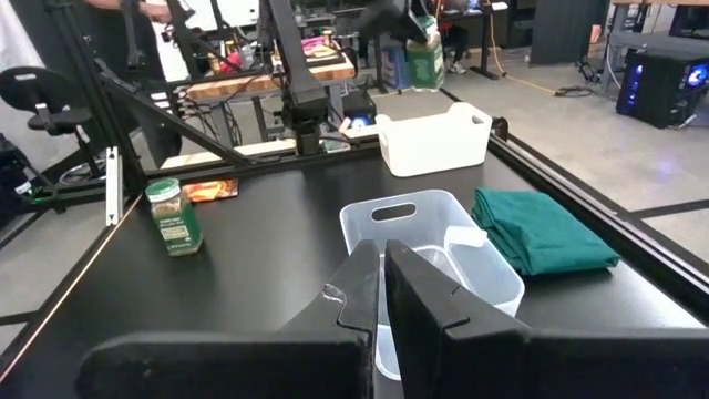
Q1. If the gripper moves 20 cm in the direction it points, is it still short of the white bin at (437, 231), or not?
A1. yes

